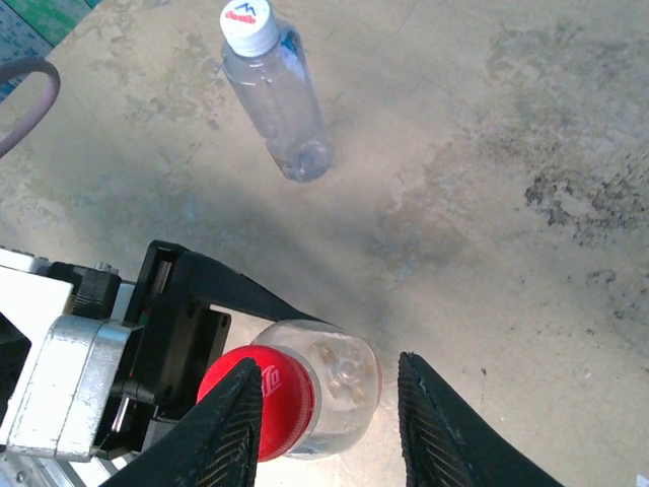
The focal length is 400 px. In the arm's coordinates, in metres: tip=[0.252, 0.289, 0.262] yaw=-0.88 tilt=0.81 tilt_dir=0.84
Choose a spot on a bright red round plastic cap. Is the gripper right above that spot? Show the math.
Bright red round plastic cap: pixel (286, 402)
Going straight down, the gripper lands at: (381, 372)
Error right in the image ≈ -0.014 m
Error up in the image ≈ -0.007 m
Image right, in the arm's axes = (cos(yaw), sin(yaw)) = (cos(-0.88), sin(-0.88)) = (0.637, -0.771)
Image up, in the arm's axes = (-sin(yaw), cos(yaw)) = (0.771, 0.637)
Move = error right × image right + error up × image up = -0.014 × (0.637, -0.771) + (-0.007) × (0.771, 0.637) = (-0.014, 0.006) m
Target = tip + move = (0.252, 0.289) + (-0.014, 0.006) = (0.238, 0.295) m
Distance to move = √((-0.014)² + 0.006²) = 0.015 m
Lined up (within 0.02 m)? 0.015 < 0.02, so yes
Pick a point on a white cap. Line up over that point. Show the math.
White cap: pixel (249, 28)
Going straight down, the gripper lands at: (381, 372)
Error right in the image ≈ -0.057 m
Error up in the image ≈ 0.190 m
Image right, in the arm's axes = (cos(yaw), sin(yaw)) = (cos(-0.88), sin(-0.88)) = (0.637, -0.771)
Image up, in the arm's axes = (-sin(yaw), cos(yaw)) = (0.771, 0.637)
Move = error right × image right + error up × image up = -0.057 × (0.637, -0.771) + 0.190 × (0.771, 0.637) = (0.110, 0.165) m
Target = tip + move = (0.252, 0.289) + (0.110, 0.165) = (0.362, 0.454) m
Distance to move = √(0.110² + 0.165²) = 0.198 m
Lined up before moving (within 0.02 m)? 0.198 ≥ 0.02, so no
